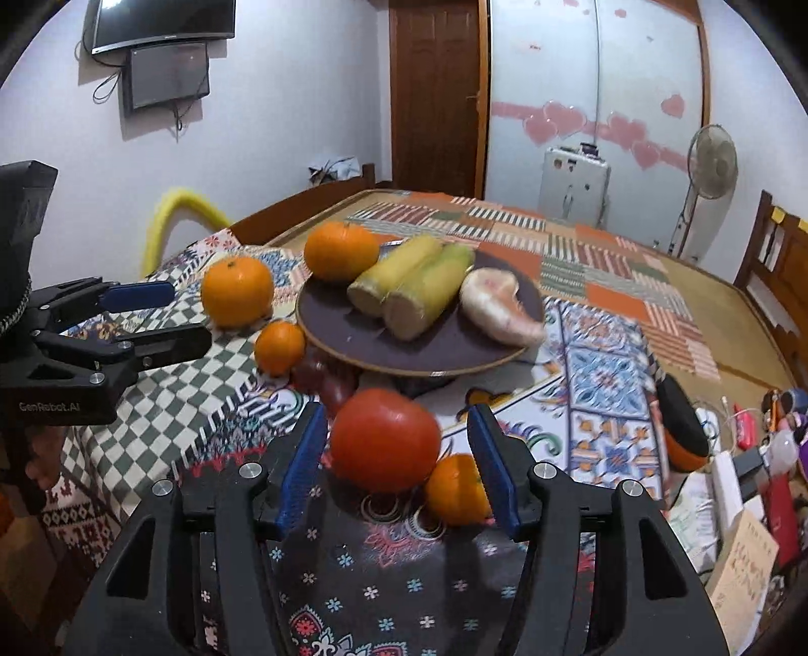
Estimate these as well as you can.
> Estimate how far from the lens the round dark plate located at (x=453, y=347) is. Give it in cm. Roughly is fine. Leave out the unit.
21
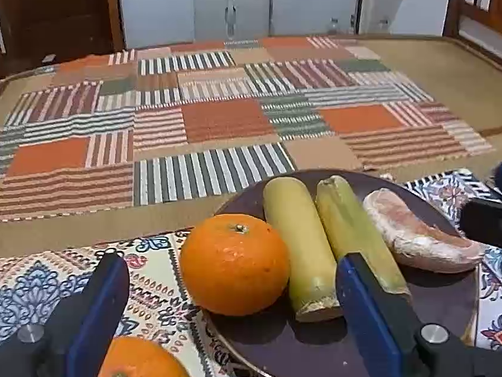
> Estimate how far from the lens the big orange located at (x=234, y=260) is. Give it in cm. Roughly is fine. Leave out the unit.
19
